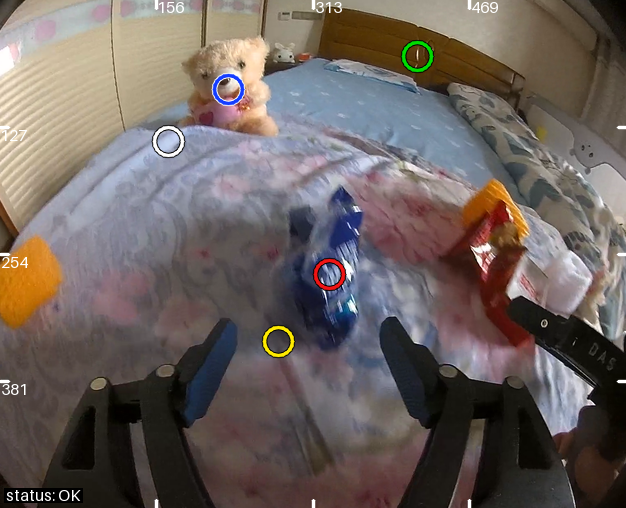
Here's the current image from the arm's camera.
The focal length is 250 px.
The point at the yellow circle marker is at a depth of 0.150 m.
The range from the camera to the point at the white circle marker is 0.306 m.
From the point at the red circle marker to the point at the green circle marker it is 2.231 m.
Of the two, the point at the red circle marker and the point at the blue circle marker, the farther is the point at the blue circle marker.
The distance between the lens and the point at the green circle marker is 1.447 m.
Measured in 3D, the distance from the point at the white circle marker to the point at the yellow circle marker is 0.333 m.
